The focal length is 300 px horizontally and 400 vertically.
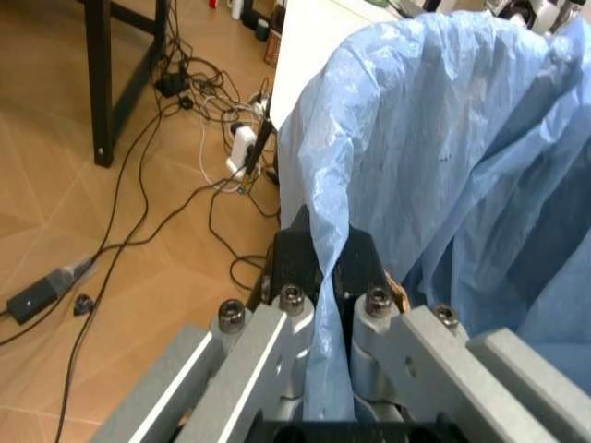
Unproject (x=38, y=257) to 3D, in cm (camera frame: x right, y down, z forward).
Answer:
(-76.0, 7.6, 87.0)

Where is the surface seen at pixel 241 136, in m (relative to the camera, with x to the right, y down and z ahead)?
(-0.231, -0.285, 1.289)

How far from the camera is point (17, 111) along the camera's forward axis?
110.0cm

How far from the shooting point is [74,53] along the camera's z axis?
54.05 inches

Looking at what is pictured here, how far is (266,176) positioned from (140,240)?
62.1cm

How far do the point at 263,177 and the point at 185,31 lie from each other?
100.4 centimetres

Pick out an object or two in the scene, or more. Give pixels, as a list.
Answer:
- blue bag (443,138)

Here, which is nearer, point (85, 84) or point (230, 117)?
point (85, 84)

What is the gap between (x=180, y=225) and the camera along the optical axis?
3.667ft

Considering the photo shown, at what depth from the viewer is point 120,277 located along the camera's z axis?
93.3 centimetres

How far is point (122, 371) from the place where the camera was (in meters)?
0.807

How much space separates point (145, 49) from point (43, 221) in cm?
96.9

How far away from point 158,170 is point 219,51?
37.79 inches

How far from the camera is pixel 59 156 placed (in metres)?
1.071

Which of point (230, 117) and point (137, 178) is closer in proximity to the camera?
point (137, 178)

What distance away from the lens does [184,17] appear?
6.392 ft

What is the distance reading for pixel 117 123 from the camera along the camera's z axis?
1173 millimetres

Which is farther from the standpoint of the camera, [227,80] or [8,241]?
[227,80]
